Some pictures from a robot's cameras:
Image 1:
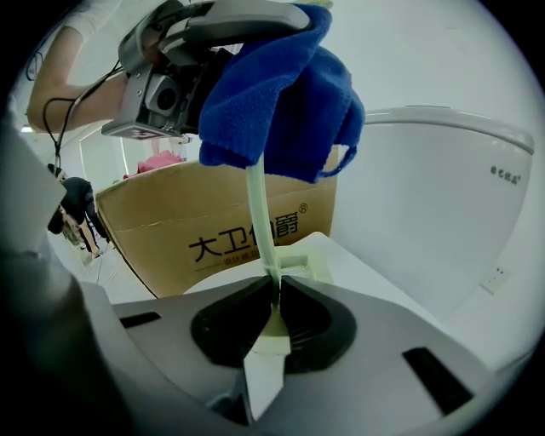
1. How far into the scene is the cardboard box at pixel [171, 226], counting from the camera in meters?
0.276 meters
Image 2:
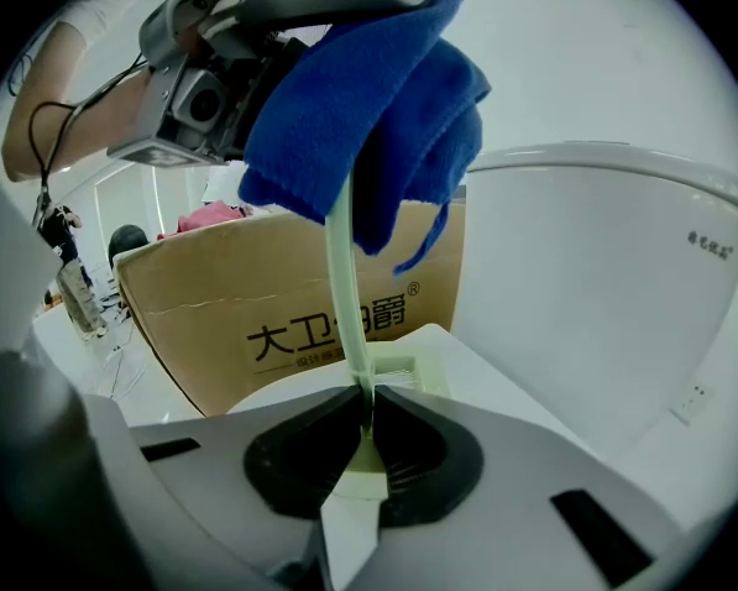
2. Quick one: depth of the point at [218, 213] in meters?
0.335 meters
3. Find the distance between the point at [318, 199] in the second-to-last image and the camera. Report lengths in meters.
0.431 meters
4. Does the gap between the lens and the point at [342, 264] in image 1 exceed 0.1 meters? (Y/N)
Y
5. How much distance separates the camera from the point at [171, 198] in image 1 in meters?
0.253 meters
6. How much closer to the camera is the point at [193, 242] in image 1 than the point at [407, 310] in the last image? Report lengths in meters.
0.116 meters
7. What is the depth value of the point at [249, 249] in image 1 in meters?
0.407 meters
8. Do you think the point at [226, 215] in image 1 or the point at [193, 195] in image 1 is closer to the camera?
the point at [193, 195] in image 1
